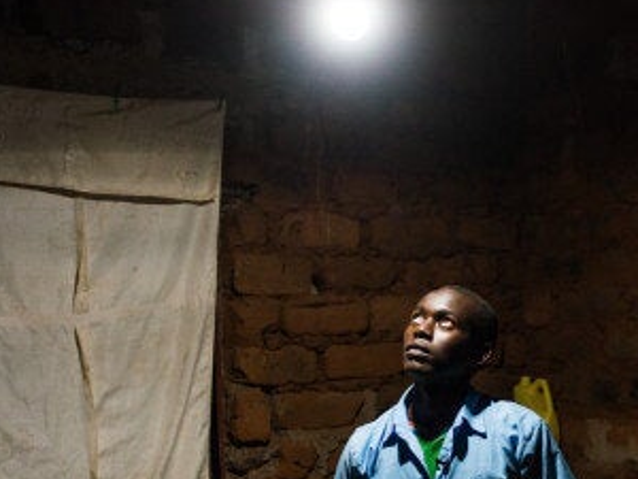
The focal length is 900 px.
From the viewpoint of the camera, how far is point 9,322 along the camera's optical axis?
10.6 ft

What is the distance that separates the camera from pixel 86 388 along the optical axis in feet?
10.9

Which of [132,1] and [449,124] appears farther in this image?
[449,124]

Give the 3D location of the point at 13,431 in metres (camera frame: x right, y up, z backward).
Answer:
(-1.02, -0.64, -3.17)

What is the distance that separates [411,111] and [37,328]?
1.92 metres

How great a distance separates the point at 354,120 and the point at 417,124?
1.11 ft

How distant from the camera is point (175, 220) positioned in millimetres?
3549

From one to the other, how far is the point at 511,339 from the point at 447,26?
1.55 m

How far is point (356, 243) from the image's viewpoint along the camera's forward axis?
400 cm

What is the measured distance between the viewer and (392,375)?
4.00 meters

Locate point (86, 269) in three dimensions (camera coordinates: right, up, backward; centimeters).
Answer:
(-83, -11, -336)

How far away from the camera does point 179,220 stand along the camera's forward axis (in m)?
3.56

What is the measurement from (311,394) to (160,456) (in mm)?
702

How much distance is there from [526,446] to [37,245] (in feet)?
6.14

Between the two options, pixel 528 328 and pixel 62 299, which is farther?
pixel 528 328

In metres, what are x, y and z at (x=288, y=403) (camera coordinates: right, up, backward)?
(-0.12, -0.68, -3.78)

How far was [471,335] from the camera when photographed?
248 cm

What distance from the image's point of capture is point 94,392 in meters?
3.33

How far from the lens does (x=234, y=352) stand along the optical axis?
12.1 feet

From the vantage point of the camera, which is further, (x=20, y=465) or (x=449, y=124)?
(x=449, y=124)

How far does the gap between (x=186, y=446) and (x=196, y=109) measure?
4.28 feet
